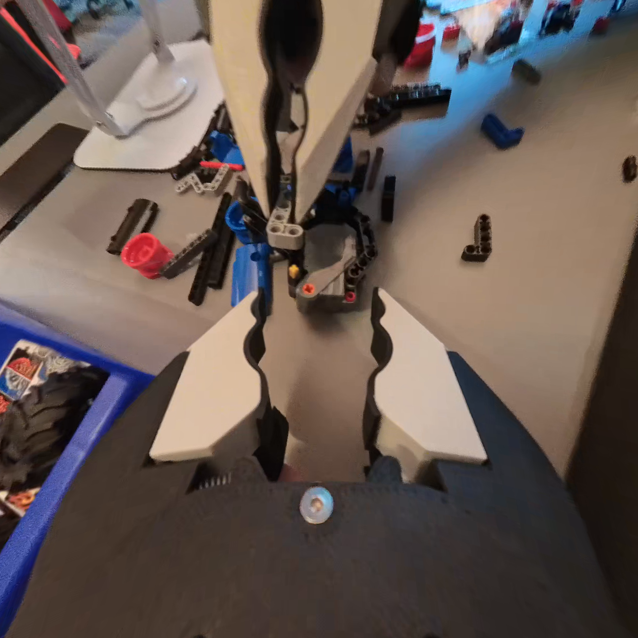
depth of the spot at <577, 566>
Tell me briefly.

The spot at <577, 566> appears at a camera distance of 4.5cm.

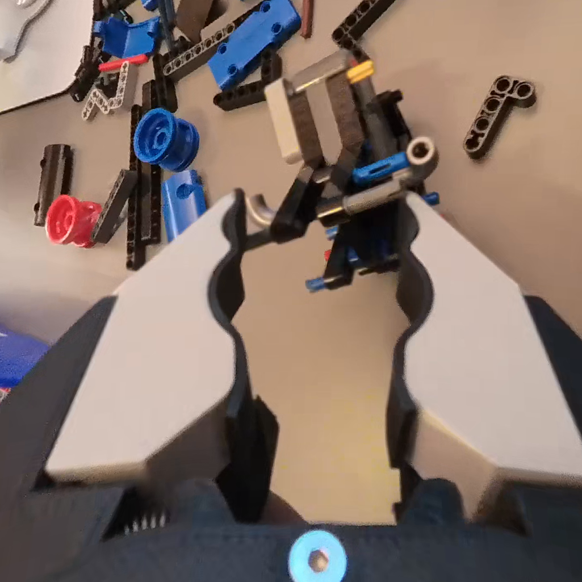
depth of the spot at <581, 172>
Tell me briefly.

The spot at <581, 172> appears at a camera distance of 14.8cm.

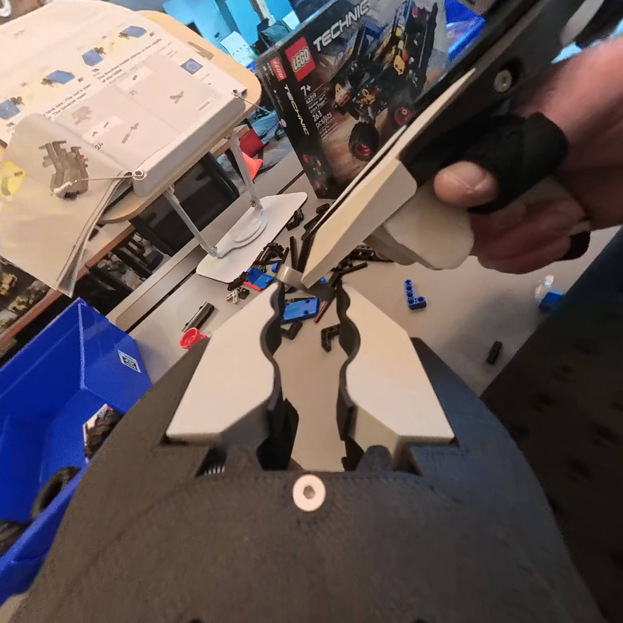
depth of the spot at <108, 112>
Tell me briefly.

The spot at <108, 112> appears at a camera distance of 34.0cm.

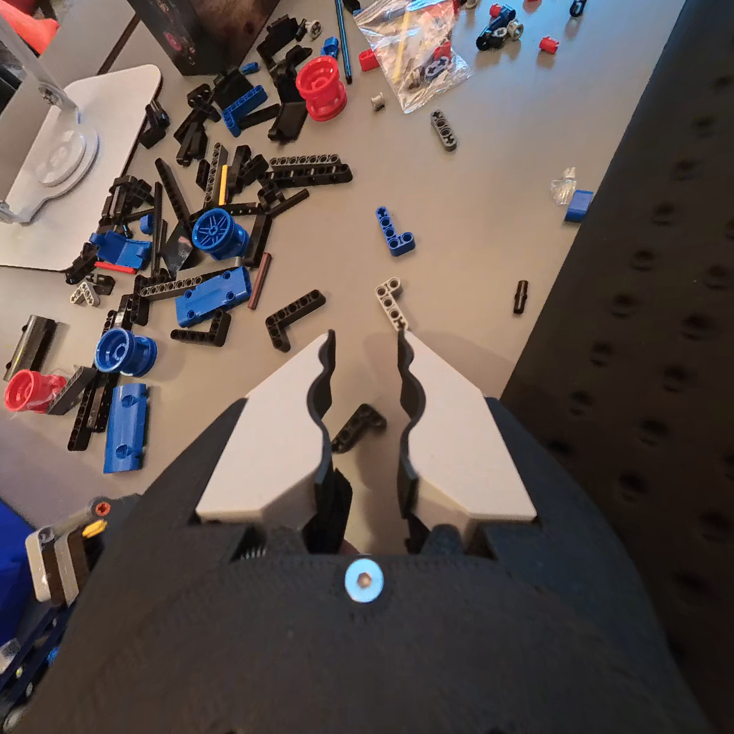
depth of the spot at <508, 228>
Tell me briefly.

The spot at <508, 228> appears at a camera distance of 16.4cm.

